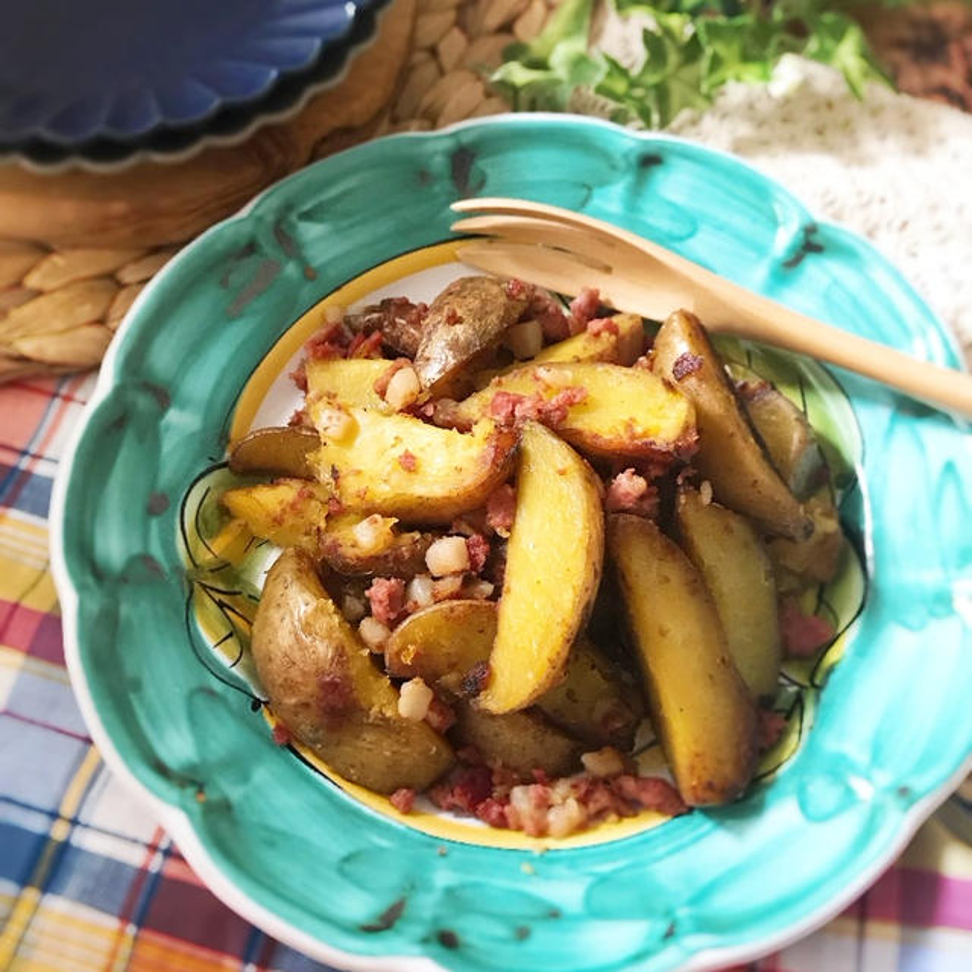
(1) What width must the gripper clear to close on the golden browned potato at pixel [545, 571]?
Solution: A grasp on the golden browned potato at pixel [545, 571] requires a jaw opening of about 2.3 cm.
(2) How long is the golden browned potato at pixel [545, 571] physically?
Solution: The object referred to as the golden browned potato at pixel [545, 571] is roughly 6.8 cm long.
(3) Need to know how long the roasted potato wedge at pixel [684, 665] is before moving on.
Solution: Taking its longest dimension, the roasted potato wedge at pixel [684, 665] measures about 7.6 cm.
